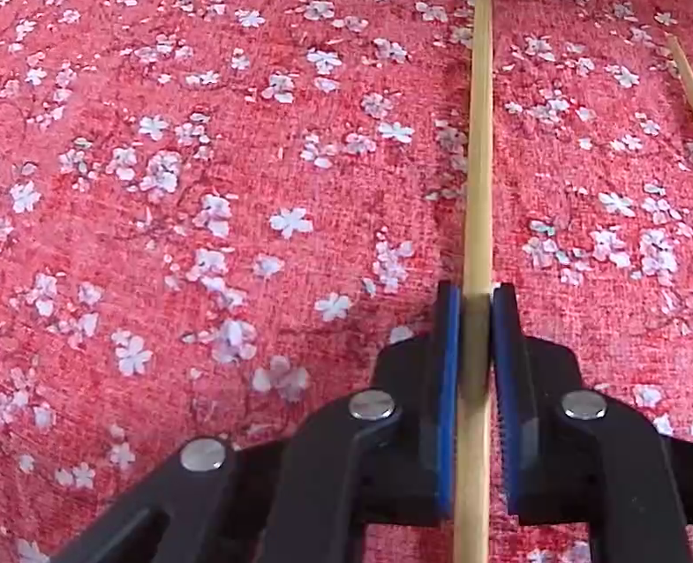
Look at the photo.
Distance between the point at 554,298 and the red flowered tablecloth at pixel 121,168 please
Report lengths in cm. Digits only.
13.1
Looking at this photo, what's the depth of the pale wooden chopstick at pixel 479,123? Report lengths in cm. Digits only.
15.5
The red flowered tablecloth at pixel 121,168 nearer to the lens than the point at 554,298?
no
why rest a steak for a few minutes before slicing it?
Resting helps the meat hold on to its juices, so less runs out when you cut it.
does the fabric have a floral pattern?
Yes, it's printed with small blossoms.
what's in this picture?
A black gripper with blue pads is closed around a pale wooden stick over a red cloth printed with white and pink flowers, with part of another stick at the right edge.
